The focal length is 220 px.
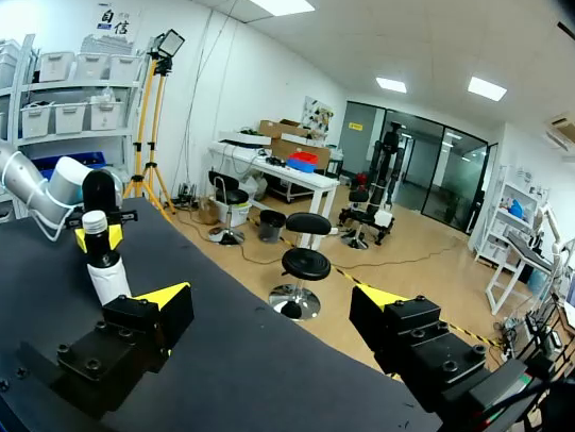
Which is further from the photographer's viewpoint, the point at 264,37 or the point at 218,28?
the point at 264,37

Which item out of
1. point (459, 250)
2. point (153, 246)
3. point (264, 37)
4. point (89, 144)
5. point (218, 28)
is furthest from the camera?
point (459, 250)

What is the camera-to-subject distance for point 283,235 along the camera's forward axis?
2.45m

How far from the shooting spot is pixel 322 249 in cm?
233.5

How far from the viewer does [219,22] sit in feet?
6.32

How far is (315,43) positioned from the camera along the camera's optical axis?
2638 mm

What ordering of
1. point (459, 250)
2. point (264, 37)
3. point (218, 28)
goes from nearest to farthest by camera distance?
1. point (218, 28)
2. point (264, 37)
3. point (459, 250)

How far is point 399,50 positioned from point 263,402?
135.62 inches

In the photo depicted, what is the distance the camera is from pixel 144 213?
67.6 centimetres

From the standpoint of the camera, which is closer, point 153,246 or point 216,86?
point 153,246

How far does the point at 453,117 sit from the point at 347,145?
2.90m

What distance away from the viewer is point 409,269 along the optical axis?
87.67 inches

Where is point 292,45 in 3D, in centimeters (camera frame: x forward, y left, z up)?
(284.9, -13.1, 274.0)

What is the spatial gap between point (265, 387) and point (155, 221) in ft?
1.98

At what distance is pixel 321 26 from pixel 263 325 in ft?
10.23

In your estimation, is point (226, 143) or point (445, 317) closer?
point (445, 317)

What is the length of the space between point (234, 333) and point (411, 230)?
12.627 ft

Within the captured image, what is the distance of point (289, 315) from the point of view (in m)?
1.37

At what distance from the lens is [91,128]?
44.03 inches

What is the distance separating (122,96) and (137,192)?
3.208ft

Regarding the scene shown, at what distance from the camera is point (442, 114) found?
12.670 ft

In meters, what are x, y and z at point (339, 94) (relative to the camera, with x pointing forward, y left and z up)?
(4.743, -1.295, 2.916)

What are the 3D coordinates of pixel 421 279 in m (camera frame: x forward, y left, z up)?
(2.057, -1.463, -0.690)
